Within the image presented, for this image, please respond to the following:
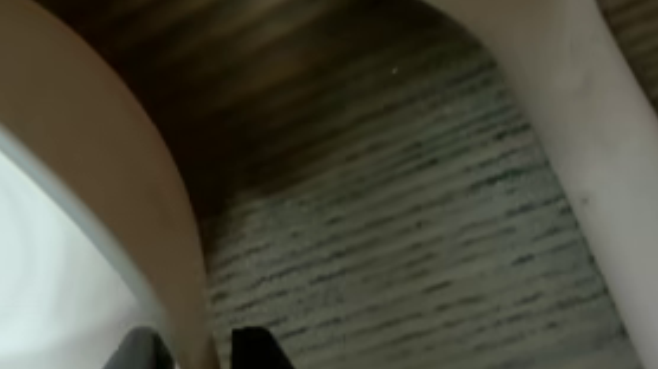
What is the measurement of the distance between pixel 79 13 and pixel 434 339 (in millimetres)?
73

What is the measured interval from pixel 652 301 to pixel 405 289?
0.03 meters

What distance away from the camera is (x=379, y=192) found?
113 mm

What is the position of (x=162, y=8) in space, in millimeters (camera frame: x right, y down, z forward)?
(-22, -23, 99)

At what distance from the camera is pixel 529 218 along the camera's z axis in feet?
0.38

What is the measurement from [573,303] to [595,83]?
0.04 m

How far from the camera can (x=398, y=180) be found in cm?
11.3

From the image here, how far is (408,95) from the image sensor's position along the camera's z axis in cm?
10.6

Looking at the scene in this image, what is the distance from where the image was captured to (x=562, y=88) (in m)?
0.10

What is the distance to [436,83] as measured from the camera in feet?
0.34

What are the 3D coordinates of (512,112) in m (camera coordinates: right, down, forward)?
(0.024, -0.010, 0.107)

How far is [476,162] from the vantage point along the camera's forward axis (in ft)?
0.36

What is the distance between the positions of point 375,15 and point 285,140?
0.072ft

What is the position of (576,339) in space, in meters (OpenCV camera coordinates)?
(0.036, 0.023, 0.127)

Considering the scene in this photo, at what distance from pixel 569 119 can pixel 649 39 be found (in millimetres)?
14

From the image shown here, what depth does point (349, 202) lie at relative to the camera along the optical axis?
0.376 ft

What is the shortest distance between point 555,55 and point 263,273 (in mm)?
53

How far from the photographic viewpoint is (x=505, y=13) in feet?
0.32
